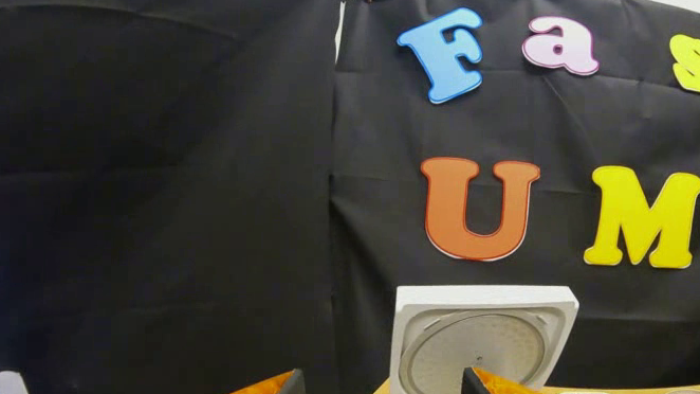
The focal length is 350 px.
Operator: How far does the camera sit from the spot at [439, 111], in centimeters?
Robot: 86.1 centimeters
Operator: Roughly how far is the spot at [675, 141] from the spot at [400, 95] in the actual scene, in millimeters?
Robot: 769 millimeters
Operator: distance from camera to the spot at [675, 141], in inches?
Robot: 21.2 inches
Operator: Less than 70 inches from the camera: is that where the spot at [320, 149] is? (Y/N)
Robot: Y
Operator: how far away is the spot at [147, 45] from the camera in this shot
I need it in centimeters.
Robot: 56.1 centimeters
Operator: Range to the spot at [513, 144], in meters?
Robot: 0.772 meters
